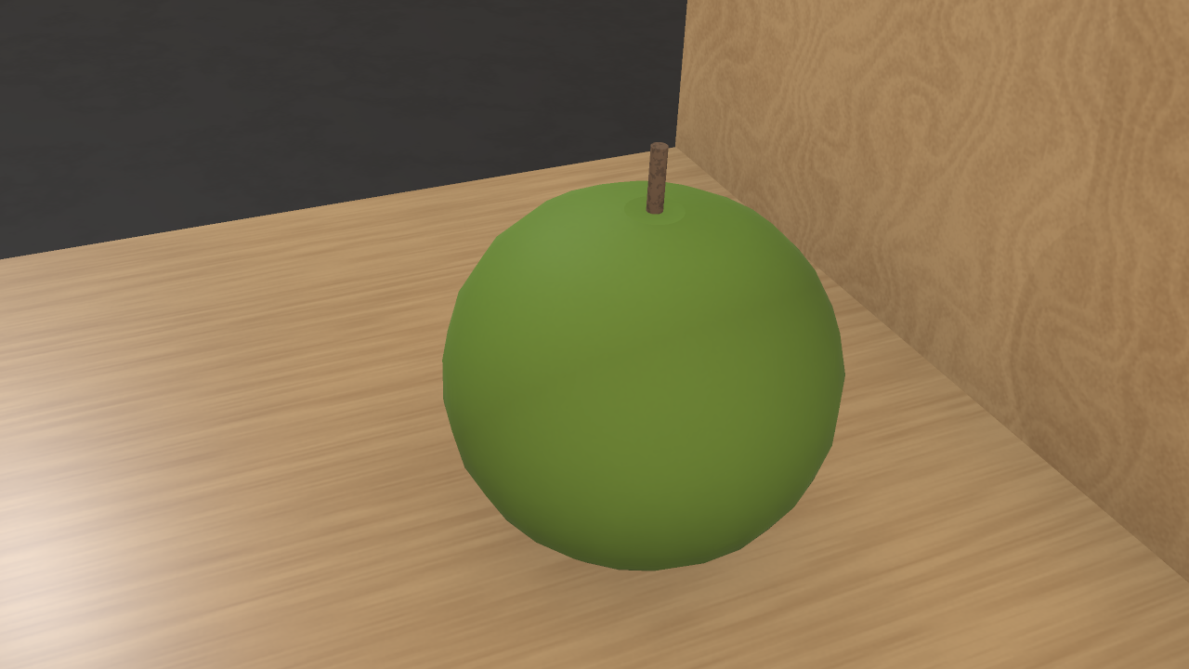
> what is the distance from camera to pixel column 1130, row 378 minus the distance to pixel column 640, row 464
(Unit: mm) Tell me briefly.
Relative to pixel column 640, row 464, pixel column 1130, row 378 is further back by 38 millimetres.
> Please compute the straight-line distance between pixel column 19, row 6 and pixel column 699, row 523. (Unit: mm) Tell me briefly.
Measured in 3D, the distance from pixel column 19, row 6 to pixel column 699, row 523 is 1209 millimetres.
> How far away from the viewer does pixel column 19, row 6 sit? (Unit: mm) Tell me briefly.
The camera is separated from pixel column 19, row 6 by 1211 millimetres.
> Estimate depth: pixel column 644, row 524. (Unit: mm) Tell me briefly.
The distance between the lens and pixel column 644, row 524 is 182 millimetres.
